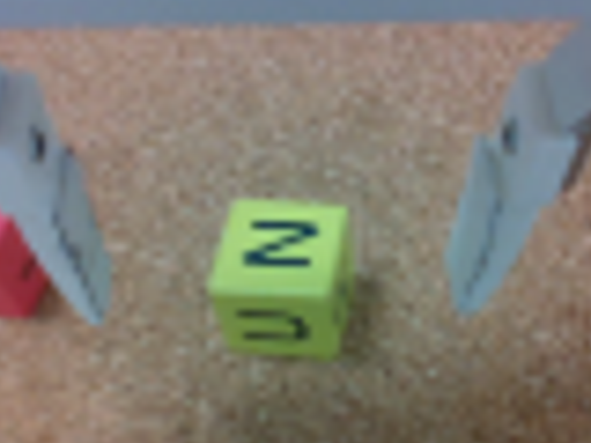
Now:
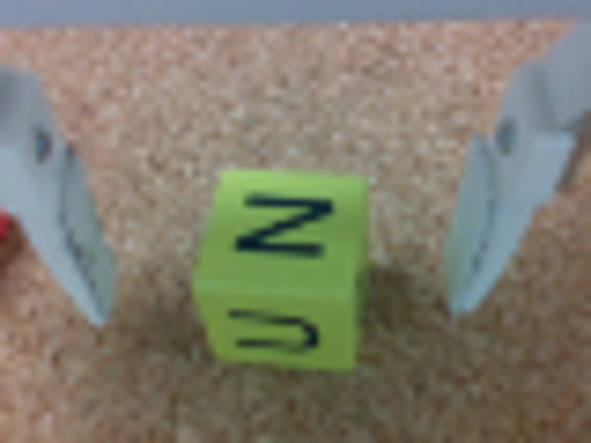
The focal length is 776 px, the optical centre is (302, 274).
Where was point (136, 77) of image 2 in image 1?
[167, 122]
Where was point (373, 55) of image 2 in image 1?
[362, 101]
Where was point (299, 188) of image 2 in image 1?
[289, 213]
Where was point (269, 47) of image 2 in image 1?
[277, 96]
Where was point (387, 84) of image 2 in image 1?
[374, 126]
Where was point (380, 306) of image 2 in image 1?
[360, 307]
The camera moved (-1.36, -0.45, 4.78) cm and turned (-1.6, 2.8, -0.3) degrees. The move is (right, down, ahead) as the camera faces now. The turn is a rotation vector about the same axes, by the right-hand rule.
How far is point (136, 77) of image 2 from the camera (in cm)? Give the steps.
In image 1: (167, 122)
Lens distortion: small
Corrected for the turn = (167, 122) rotated by (1.6, -2.8, 0.3) degrees = (128, 97)
Parallax in y = 97 - 77 = 20 px
Pixels from centre = 97 - 274 = -177 px
Depth = (focal length · move down - pixels from centre · move ahead) / parallax = (776 · (-0.45) - (-177) · 4.78) / 20 = (-349.2 - (-846.06)) / 20 = 496.86 / 20 = 24.8 cm
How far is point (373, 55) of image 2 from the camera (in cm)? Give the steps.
In image 1: (362, 101)
Lens distortion: small
Corrected for the turn = (362, 101) rotated by (1.6, -2.8, 0.3) degrees = (325, 79)
Parallax in x = 325 - 373 = -48 px
Pixels from centre = 325 - 302 = 23 px
Depth = (focal length · move right - pixels from centre · move ahead) / parallax = (776 · (-1.36) - 23 · 4.78) / (-48) = (-1055.36 - 109.94) / (-48) = -1165.3 / (-48) = 24.3 cm
